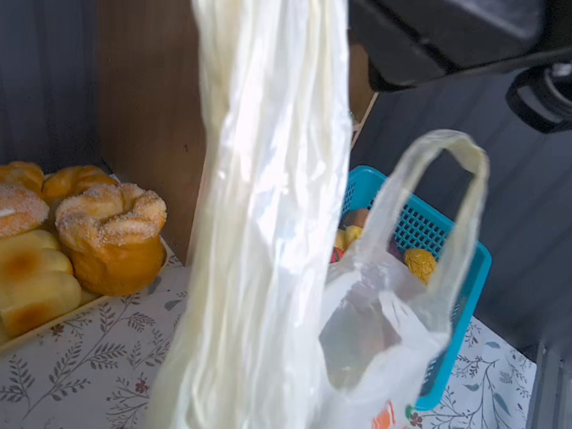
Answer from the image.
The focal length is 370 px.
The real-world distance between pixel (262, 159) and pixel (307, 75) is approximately 1.9cm.
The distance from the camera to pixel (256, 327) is 8.2cm.
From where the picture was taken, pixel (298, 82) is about 8.2cm away.
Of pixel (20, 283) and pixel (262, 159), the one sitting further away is pixel (20, 283).
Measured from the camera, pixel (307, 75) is 8.2cm away.
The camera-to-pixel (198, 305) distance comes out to 8.1cm.
